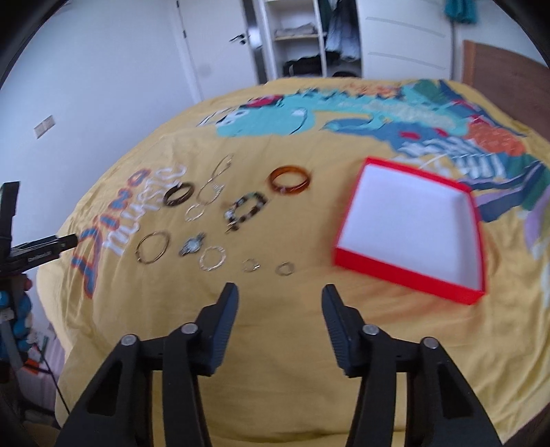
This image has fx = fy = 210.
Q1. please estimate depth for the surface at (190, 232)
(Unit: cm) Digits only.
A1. 33.1

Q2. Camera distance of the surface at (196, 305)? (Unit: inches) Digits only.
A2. 9.5

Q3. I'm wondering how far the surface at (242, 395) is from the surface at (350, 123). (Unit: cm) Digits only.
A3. 63.3

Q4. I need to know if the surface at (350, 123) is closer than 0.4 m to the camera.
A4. no

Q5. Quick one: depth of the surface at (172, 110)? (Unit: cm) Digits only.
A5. 178.2

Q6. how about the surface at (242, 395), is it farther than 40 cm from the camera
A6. no

